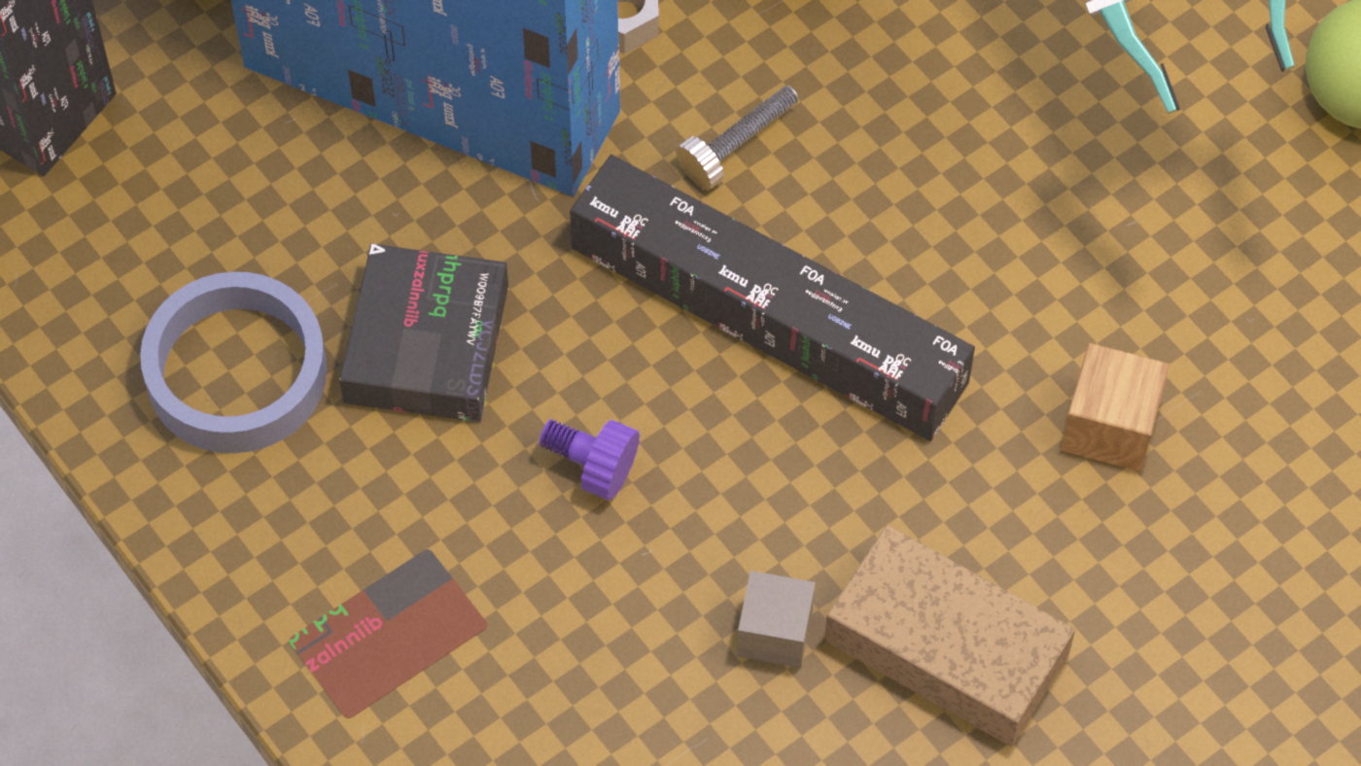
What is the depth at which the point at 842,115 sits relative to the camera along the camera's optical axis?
1.896m

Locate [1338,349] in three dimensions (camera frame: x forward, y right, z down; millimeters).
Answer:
(1830, 344, -18)

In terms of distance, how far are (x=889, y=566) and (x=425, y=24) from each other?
0.363 metres

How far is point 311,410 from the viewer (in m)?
1.808

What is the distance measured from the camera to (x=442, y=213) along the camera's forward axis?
186.7cm

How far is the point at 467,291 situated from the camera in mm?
1814

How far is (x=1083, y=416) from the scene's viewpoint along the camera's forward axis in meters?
1.764

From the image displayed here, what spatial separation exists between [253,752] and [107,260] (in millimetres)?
620

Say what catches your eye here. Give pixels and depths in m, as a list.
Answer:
- bolt [596,454]: 1.760 m

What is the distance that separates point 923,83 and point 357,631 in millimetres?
439

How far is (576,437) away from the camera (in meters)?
1.775

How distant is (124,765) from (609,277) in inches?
27.80

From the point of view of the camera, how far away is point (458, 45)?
70.34 inches

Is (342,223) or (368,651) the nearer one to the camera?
(368,651)

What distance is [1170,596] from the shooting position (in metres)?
1.764

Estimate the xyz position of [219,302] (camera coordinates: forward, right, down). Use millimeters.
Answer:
(1830, -241, -42)

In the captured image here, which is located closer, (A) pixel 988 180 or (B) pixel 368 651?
(B) pixel 368 651
